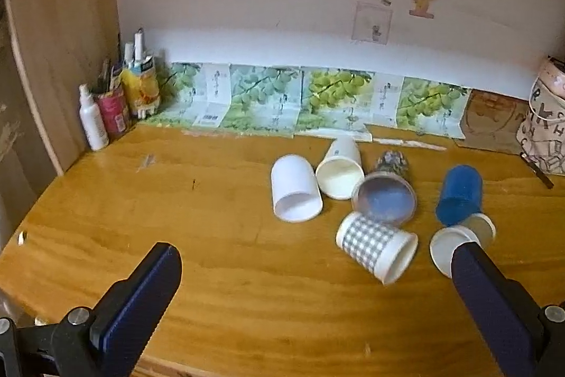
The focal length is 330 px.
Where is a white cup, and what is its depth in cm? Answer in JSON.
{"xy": [296, 198], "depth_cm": 44.0}
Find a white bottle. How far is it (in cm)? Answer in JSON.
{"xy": [90, 115], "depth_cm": 49.8}
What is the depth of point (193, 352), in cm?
28.0
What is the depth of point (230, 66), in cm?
64.4
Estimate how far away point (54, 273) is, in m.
0.32
